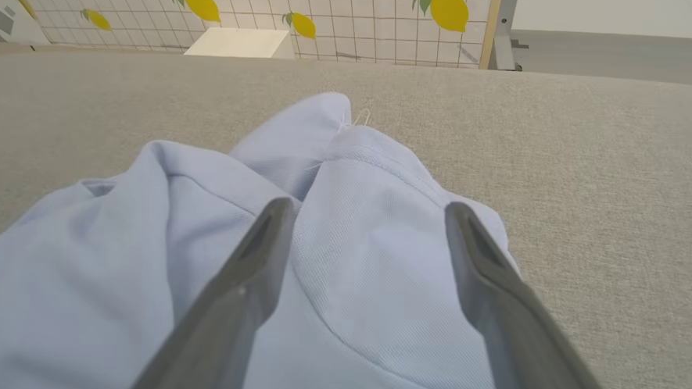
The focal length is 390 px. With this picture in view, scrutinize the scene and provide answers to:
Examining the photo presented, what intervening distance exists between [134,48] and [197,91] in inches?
34.03

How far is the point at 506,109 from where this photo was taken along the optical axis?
330mm

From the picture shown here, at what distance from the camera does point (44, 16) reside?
3.482 ft

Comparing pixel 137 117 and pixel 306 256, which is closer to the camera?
pixel 306 256

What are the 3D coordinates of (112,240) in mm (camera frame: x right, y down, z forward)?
(-103, 21, 174)

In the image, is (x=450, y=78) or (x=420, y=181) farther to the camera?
(x=450, y=78)

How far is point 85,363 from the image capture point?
6.20 inches

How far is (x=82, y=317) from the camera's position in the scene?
163 mm

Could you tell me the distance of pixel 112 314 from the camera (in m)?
0.163

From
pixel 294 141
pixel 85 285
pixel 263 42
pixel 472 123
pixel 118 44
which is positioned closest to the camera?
pixel 85 285

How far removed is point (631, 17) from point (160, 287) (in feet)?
3.686

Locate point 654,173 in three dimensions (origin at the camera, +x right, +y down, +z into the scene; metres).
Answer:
(0.220, -0.015, 0.266)

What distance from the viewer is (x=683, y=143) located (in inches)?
11.26

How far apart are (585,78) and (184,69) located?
0.418 meters

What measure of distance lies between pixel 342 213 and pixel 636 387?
16.5 cm

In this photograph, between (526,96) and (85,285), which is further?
(526,96)

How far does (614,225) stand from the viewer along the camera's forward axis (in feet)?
0.789

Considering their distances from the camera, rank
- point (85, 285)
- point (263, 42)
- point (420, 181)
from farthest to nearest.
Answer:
point (263, 42) > point (420, 181) > point (85, 285)

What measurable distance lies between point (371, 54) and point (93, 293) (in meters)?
0.846

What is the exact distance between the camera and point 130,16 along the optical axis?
997mm

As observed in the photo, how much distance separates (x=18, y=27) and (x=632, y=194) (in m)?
1.530

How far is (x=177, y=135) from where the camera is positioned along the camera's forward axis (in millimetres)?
339

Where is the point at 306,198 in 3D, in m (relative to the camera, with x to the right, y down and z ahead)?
(-0.018, 0.002, 0.192)
